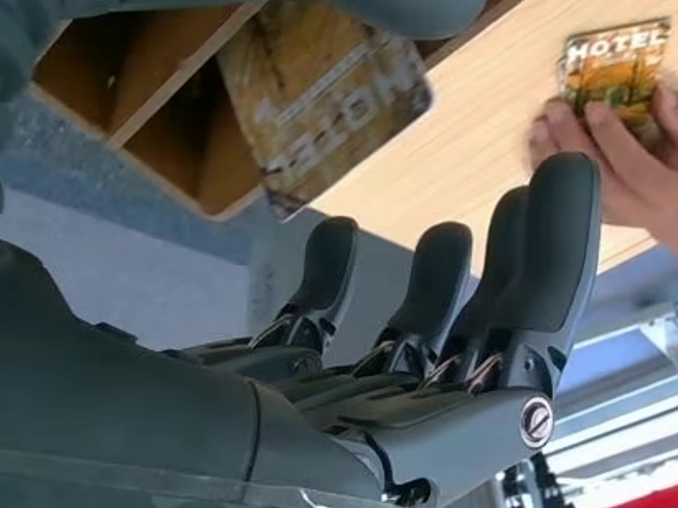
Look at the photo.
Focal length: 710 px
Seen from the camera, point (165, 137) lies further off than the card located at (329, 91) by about 0.045 m.
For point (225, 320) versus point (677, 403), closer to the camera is point (225, 320).
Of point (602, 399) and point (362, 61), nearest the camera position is point (362, 61).
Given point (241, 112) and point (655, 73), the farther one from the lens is point (655, 73).
